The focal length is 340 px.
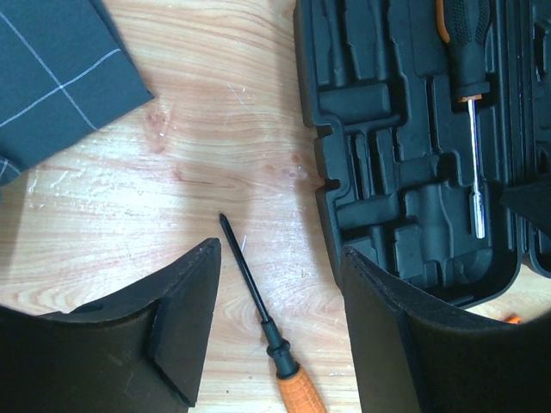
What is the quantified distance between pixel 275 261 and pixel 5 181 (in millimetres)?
165

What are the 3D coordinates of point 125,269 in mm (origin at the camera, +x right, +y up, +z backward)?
(-101, -39, -216)

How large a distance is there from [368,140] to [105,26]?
0.167 meters

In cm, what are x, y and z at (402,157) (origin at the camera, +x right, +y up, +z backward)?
(8.1, 3.5, -22.3)

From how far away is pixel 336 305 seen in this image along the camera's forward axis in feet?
0.840

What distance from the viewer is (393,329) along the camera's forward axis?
0.247 ft

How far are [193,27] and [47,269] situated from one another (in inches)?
6.87

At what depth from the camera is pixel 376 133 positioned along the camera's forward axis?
0.216m

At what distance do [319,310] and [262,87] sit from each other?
0.541 ft

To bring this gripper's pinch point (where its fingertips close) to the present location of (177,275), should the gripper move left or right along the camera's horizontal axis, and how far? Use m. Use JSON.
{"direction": "left", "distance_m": 0.030}

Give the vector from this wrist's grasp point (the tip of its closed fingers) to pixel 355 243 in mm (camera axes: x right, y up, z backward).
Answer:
(50, -4, -73)

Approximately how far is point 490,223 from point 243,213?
0.190m

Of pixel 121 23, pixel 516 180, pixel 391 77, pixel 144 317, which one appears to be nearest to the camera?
pixel 144 317

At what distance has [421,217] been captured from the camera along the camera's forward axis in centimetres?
24.5

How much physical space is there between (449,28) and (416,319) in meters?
0.223

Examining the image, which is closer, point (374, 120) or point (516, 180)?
point (374, 120)

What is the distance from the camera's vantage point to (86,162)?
0.202 meters

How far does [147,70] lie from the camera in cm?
20.2

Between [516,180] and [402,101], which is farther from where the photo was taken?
[516,180]

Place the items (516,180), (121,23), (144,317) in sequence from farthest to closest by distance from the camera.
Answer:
(516,180)
(121,23)
(144,317)

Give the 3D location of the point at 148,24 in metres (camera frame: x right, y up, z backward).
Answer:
(-0.079, 0.111, -0.199)

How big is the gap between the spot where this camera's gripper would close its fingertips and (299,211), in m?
0.091

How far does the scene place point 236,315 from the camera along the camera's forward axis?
0.783 feet

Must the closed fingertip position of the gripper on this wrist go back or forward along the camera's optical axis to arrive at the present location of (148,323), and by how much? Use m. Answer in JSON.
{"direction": "back", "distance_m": 0.079}

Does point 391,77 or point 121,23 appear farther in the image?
point 391,77

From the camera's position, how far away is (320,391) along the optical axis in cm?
26.4

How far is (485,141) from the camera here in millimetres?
238
